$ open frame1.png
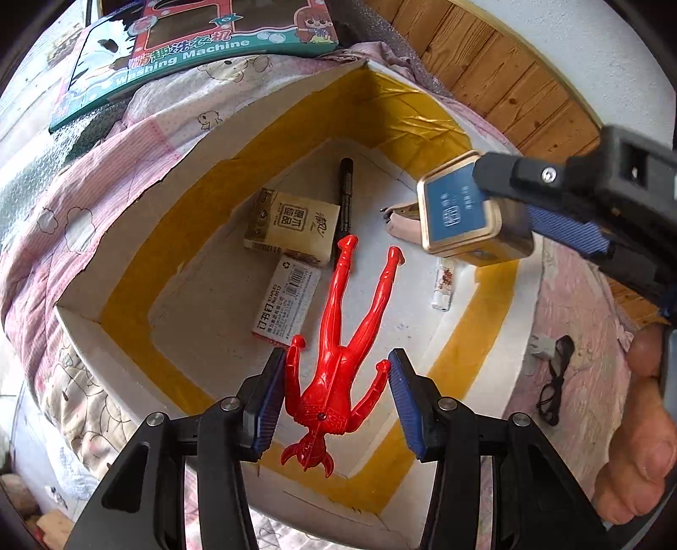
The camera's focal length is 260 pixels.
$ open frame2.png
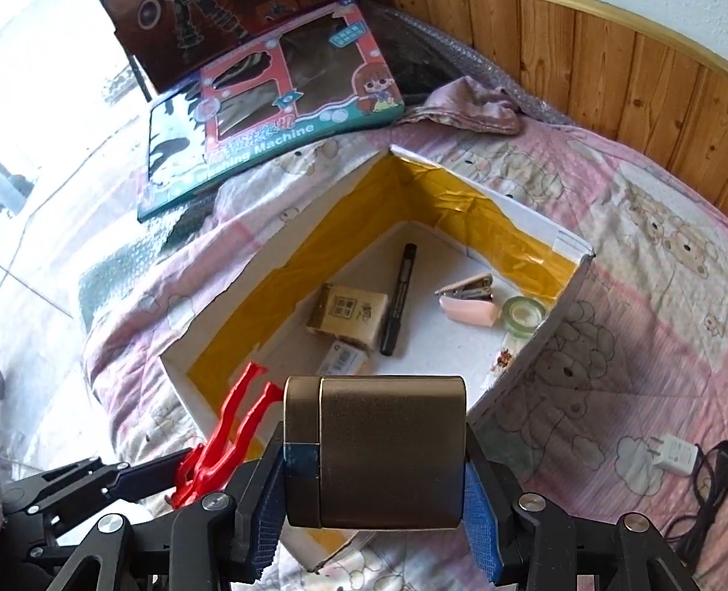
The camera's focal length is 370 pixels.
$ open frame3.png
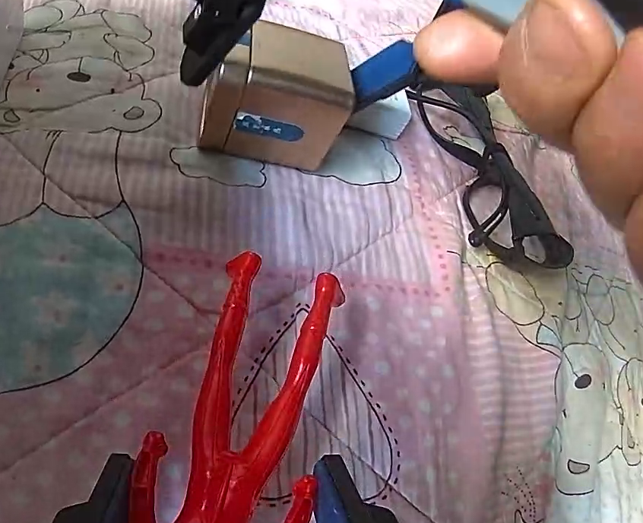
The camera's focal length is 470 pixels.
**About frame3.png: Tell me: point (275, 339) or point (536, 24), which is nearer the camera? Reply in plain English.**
That's point (536, 24).

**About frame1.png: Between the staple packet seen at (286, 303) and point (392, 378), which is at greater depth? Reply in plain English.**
My answer is the staple packet seen at (286, 303).

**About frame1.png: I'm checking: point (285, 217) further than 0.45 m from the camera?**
no

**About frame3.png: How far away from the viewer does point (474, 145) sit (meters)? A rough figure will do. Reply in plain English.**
Around 0.28 m.

